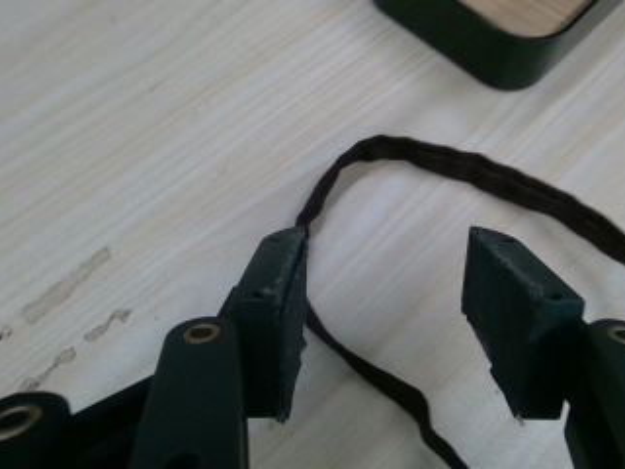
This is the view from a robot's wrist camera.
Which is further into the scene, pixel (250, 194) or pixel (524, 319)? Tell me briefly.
Pixel (250, 194) sits farther back.
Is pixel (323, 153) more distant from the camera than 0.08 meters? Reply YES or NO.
YES
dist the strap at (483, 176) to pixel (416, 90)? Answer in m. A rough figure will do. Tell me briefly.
About 0.05 meters apart.
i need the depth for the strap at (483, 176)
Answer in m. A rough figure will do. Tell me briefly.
Approximately 0.16 meters.
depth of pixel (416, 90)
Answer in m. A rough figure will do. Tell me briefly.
It's 0.18 meters away.
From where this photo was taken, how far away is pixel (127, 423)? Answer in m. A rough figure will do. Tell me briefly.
Around 0.07 meters.
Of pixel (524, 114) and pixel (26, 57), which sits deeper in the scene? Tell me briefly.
Pixel (26, 57), it's more distant.
